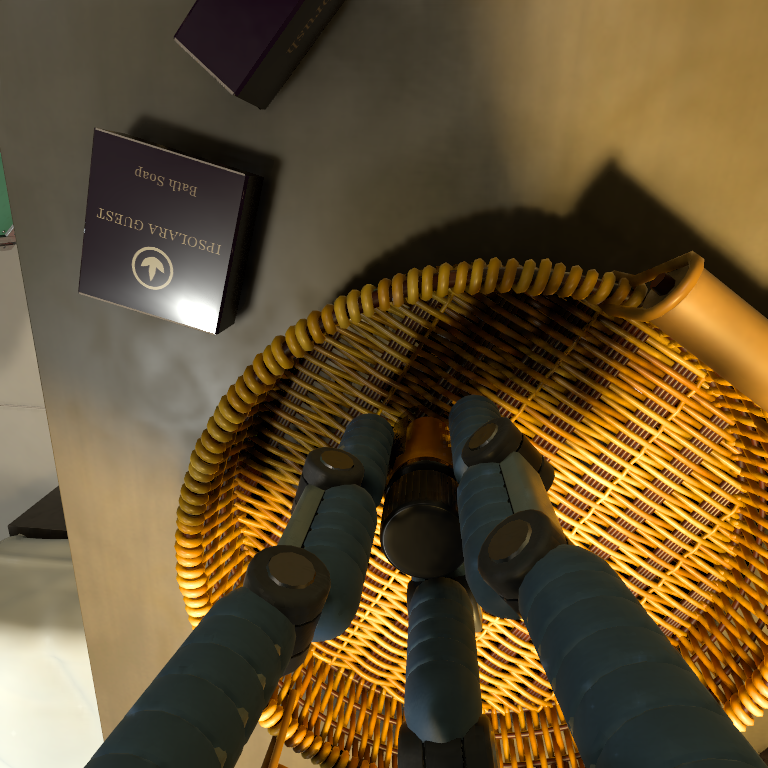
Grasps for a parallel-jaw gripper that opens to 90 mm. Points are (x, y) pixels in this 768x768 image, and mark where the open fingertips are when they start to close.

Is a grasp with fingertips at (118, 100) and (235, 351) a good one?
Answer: No

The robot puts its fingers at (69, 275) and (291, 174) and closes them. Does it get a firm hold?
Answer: Yes

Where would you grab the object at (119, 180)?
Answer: [[65, 255], [294, 216]]

